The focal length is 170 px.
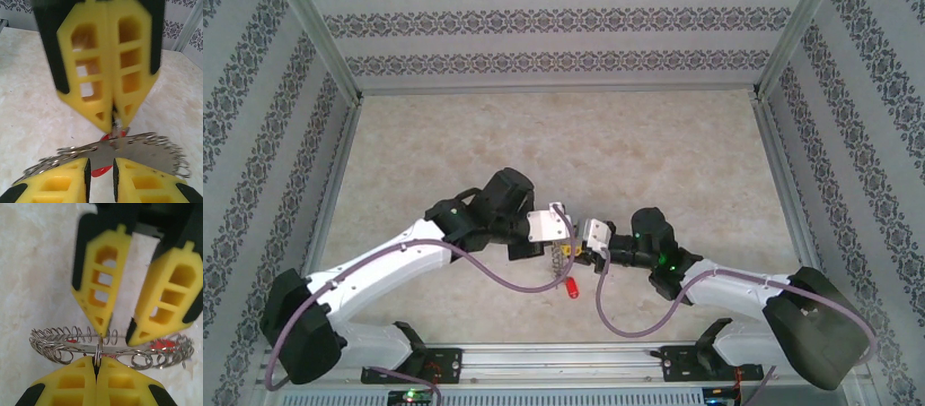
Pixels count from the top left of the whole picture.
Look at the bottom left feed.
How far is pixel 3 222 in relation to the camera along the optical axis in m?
0.361

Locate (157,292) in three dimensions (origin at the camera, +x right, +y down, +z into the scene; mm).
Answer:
(27, -6, 83)

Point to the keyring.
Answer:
[58, 349]

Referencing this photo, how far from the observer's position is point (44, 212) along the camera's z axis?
337 millimetres

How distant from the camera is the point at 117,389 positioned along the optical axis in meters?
0.062

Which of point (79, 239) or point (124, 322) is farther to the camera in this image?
point (124, 322)

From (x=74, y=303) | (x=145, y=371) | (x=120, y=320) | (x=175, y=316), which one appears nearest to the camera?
(x=175, y=316)

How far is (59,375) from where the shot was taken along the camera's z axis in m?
0.070

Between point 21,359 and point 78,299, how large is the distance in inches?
9.65

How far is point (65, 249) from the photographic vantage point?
305mm

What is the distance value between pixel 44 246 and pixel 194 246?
303mm

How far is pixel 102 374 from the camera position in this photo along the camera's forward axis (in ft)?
0.236

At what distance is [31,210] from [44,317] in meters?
0.237

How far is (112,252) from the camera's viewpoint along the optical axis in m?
0.087

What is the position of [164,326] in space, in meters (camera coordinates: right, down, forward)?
(0.034, 0.012, 0.091)

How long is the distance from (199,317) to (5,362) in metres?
0.322

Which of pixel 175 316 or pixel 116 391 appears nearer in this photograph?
pixel 116 391

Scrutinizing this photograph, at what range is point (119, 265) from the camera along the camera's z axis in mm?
81
